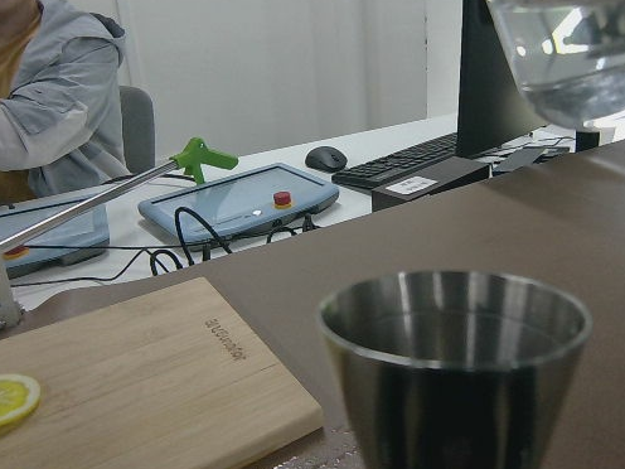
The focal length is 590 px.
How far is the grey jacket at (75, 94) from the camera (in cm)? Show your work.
True size: about 21.3 cm
Edges: (10, 96), (119, 93)
Size in pixels = sqrt((119 - 10)^2 + (96 - 93)^2) = 109 px
Distance from the camera = focal length * true size / size in pixels = 590 * 21.3 / 109 = 115.3 cm
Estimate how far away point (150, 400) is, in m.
0.413
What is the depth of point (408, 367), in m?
0.110
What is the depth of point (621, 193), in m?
0.812
